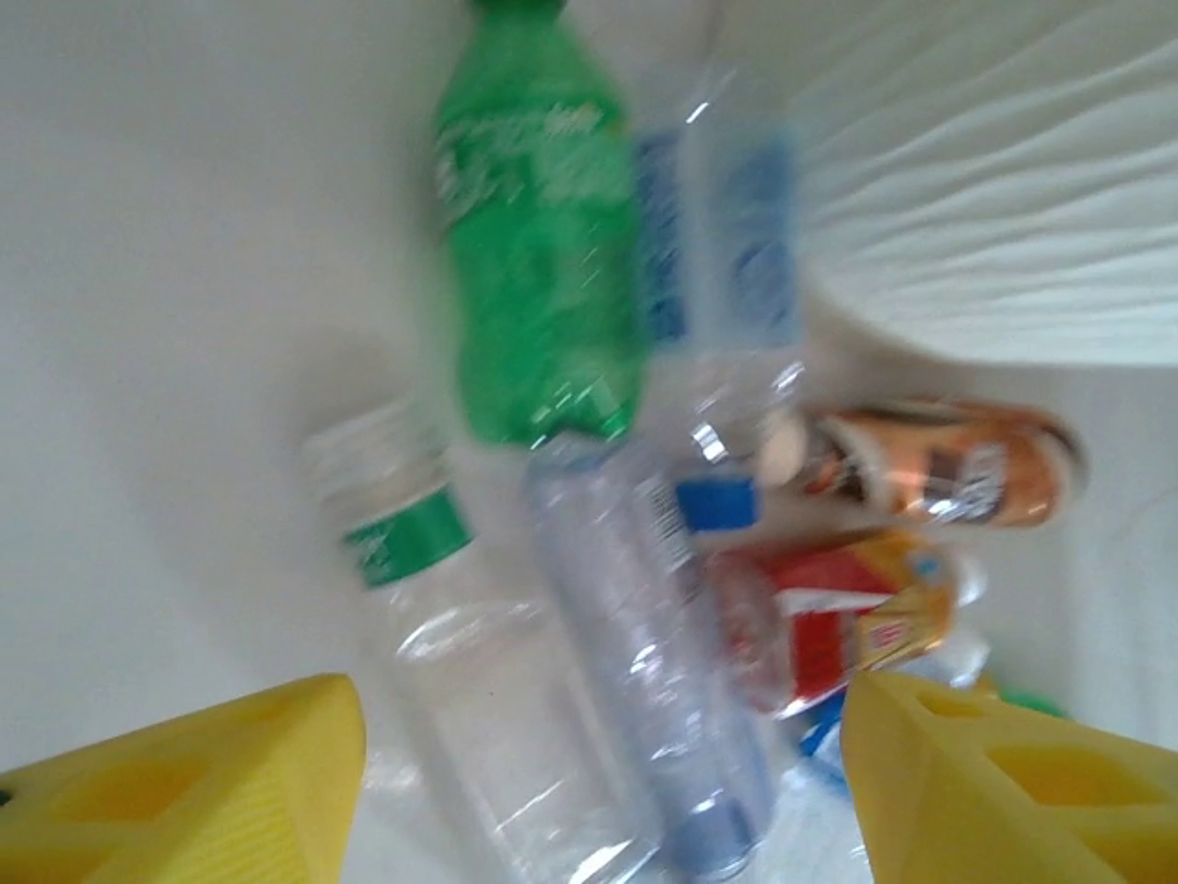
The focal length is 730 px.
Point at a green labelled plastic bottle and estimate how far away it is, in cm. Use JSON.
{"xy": [534, 139], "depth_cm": 20.3}
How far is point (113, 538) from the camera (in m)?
0.209
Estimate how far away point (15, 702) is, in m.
0.200
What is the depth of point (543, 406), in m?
0.215
